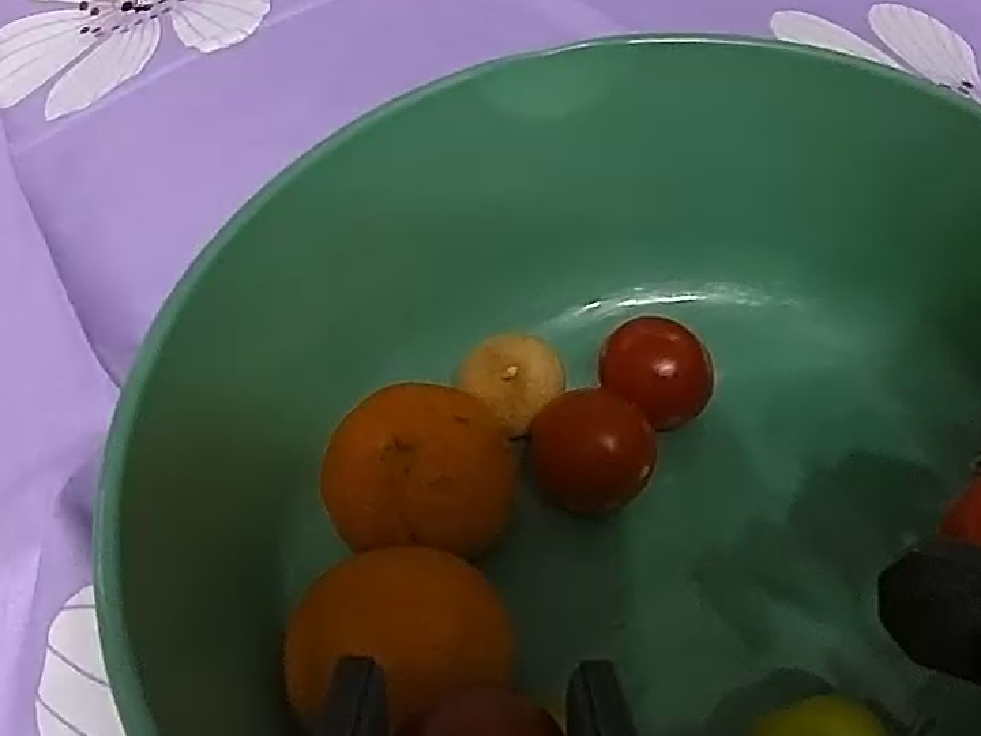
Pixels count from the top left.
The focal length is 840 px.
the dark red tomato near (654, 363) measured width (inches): 1.1
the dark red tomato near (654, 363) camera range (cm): 19.4
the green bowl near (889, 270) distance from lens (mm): 193
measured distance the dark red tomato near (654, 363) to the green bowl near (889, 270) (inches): 2.7
